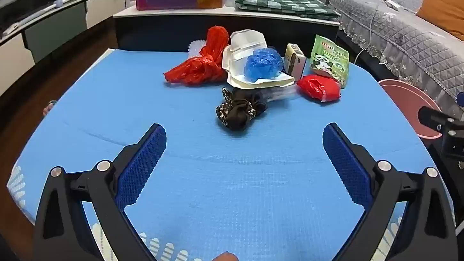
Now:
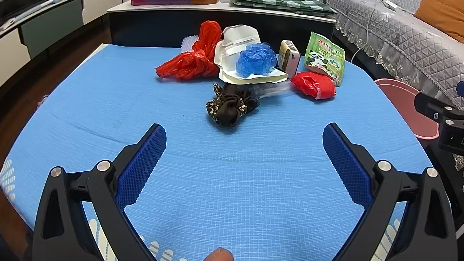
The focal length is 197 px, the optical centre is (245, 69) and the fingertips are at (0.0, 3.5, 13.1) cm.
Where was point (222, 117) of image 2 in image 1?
[232, 121]
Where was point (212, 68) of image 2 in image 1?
[220, 73]
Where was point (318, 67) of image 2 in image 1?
[323, 70]
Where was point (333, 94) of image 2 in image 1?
[338, 96]
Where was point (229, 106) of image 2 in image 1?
[238, 110]
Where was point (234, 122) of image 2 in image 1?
[244, 126]
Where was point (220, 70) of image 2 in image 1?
[228, 74]
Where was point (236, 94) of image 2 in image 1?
[245, 99]
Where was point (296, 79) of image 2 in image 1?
[302, 82]
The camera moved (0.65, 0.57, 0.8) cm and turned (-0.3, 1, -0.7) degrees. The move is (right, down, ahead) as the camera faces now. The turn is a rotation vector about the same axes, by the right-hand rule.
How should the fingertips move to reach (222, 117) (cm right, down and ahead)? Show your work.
In image 1: (232, 121)
Lens distortion: small
Without the rotation = (232, 121) rotated by (0.3, -1, 0.7) degrees = (228, 120)
Disparity in x = 228 - 222 = 6 px, too small to triangulate
Depth ≈ 24.4 cm
Right of the camera ≈ -2.9 cm
Down from the camera ≈ 6.1 cm
Offset = (right, down, depth) - fingertips = (-2.9, 6.1, 24.4) - (0.0, 3.5, 13.1) = (-2.9, 2.6, 11.3) cm
Between the fingers? no
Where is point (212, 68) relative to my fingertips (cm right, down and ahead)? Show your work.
In image 1: (220, 73)
Lens distortion: small
Without the rotation = (220, 73) rotated by (0.3, -1, 0.7) degrees = (216, 72)
Disparity in x = 216 - 212 = 4 px, too small to triangulate
Depth ≈ 34.6 cm
Right of the camera = (x - centre x) * depth / focal length = (212 - 245) * 34.6 / 197 = -5.8 cm
Down from the camera = (y - centre y) * depth / focal length = (68 - 69) * 34.6 / 197 = -0.2 cm
Offset = (right, down, depth) - fingertips = (-5.8, -0.2, 34.6) - (0.0, 3.5, 13.1) = (-5.8, -3.7, 21.5) cm
Between the fingers? no
